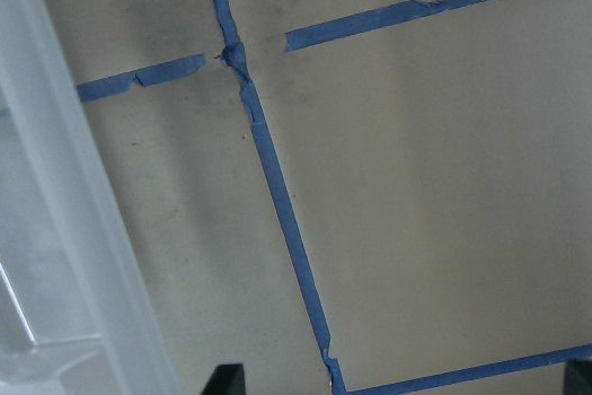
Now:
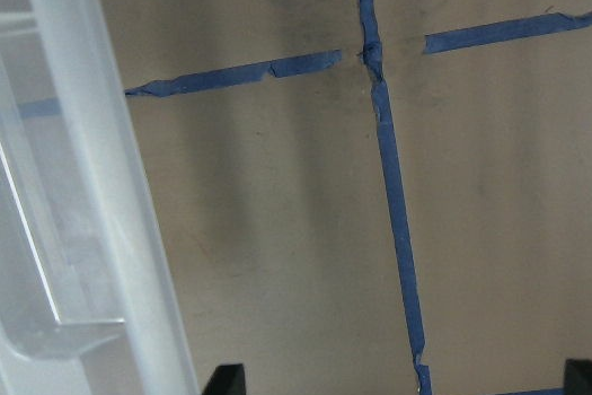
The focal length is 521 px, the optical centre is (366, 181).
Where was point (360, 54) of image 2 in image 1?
[223, 56]
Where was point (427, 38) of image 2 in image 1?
[288, 36]
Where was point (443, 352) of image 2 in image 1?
[350, 344]
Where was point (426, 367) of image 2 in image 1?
[335, 360]
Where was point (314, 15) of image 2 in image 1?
[170, 21]
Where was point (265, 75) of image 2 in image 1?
[131, 85]
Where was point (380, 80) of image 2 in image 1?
[247, 81]
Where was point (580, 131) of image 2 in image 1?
[450, 115]
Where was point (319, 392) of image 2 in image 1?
hidden
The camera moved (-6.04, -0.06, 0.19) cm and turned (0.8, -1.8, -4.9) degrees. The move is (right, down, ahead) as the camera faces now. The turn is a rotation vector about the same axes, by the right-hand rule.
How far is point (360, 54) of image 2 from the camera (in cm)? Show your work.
Match in image 1: (223, 56)
Lens distortion: small
Without the rotation = (223, 56) rotated by (-0.8, 1.8, 4.9) degrees = (252, 54)
Shift in x = 252 - 360 = -108 px
Pixels from centre = 252 - 366 = -114 px
Depth = (focal length * move right - pixels from centre * move ahead) / shift = (521 * (-6.04) - (-114) * 0.19) / (-108) = (-3146.84 - (-21.66)) / (-108) = -3125.18 / (-108) = 28.9 cm
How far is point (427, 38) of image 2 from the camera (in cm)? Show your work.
Match in image 1: (288, 36)
Lens distortion: small
Without the rotation = (288, 36) rotated by (-0.8, 1.8, 4.9) degrees = (317, 39)
Shift in x = 317 - 427 = -110 px
Pixels from centre = 317 - 366 = -49 px
Depth = (focal length * move right - pixels from centre * move ahead) / shift = (521 * (-6.04) - (-49) * 0.19) / (-110) = (-3146.84 - (-9.31)) / (-110) = -3137.53 / (-110) = 28.5 cm
